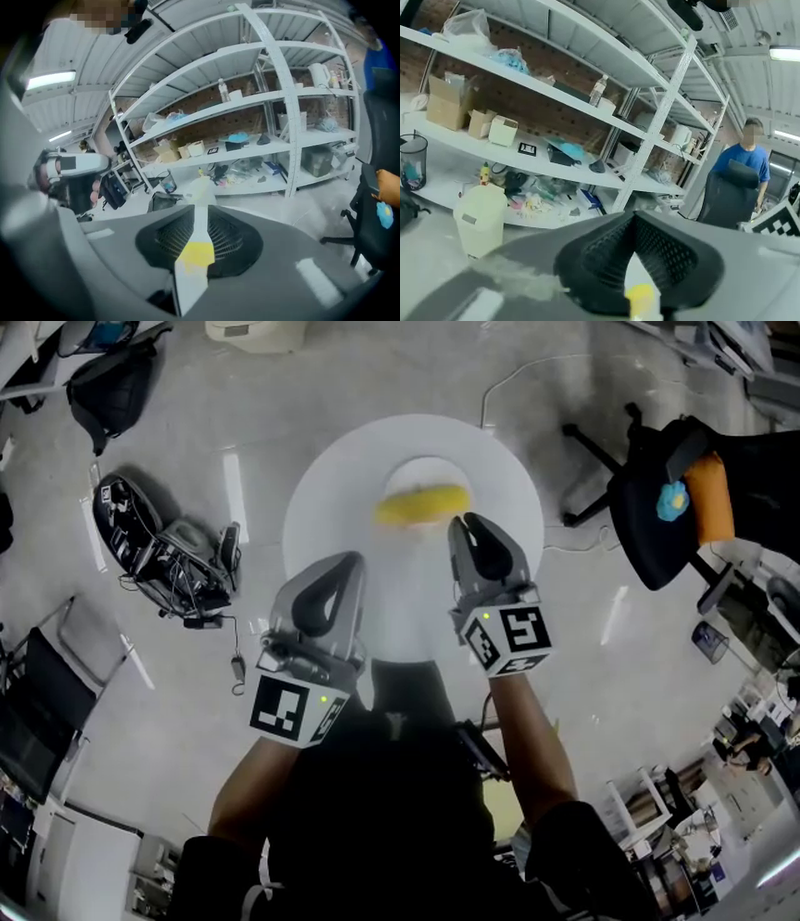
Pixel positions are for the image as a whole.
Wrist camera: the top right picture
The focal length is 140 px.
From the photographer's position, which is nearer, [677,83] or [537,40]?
[677,83]

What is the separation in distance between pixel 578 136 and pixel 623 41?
95.3 cm

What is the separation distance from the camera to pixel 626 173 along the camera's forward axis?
1.16 meters

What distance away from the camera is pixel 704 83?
40.70 inches

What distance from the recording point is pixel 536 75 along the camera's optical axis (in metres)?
1.06

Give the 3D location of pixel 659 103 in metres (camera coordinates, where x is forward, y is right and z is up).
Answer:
(0.917, 0.439, 0.423)

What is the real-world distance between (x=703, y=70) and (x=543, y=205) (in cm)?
173.3

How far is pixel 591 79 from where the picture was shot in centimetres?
120.6

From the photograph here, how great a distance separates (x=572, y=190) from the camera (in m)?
1.33

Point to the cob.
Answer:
(641, 299)

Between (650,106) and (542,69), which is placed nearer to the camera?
(542,69)

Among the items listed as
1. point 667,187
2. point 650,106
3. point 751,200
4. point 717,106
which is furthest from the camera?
point 717,106

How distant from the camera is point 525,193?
104.6 cm

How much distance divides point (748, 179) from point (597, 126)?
145.0 cm

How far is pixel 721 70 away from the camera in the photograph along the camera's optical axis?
49.70 inches

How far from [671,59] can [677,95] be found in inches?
18.87

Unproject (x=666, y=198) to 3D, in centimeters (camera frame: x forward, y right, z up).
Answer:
(141.4, 70.6, -43.1)

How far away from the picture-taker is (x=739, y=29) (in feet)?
2.25
